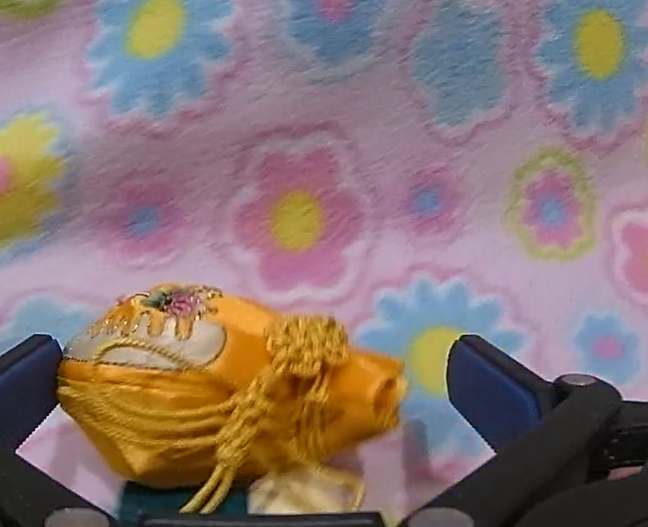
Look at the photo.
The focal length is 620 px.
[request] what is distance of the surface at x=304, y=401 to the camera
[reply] 128 millimetres
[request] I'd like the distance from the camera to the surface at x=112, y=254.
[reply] 222 millimetres
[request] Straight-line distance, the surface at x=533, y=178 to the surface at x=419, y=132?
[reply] 55 millimetres
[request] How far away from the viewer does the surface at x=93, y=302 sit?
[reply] 208 millimetres
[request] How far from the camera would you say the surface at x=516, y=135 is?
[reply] 246 millimetres
